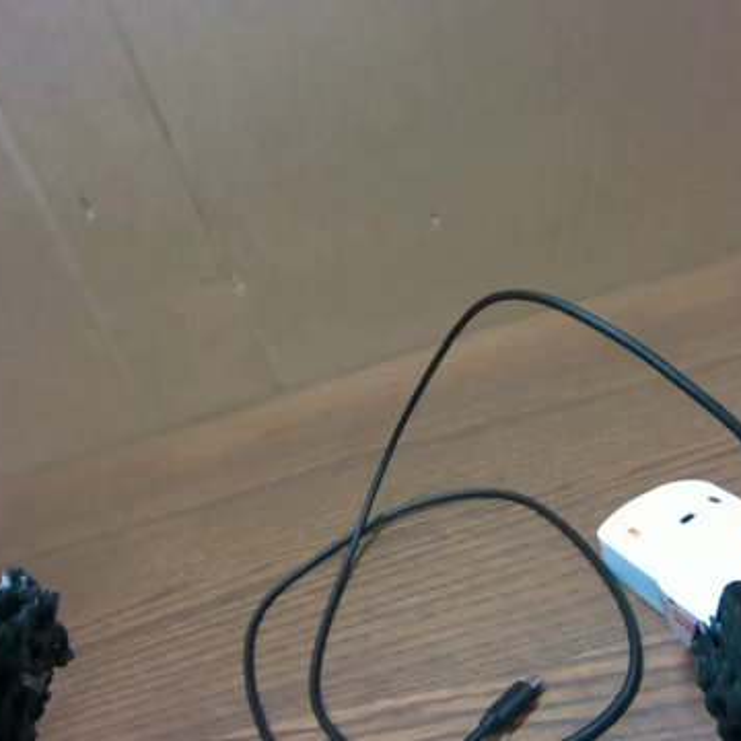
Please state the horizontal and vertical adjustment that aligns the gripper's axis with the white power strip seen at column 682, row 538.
0.127 metres to the right, 0.118 metres down
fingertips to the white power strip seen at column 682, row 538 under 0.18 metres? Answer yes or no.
No
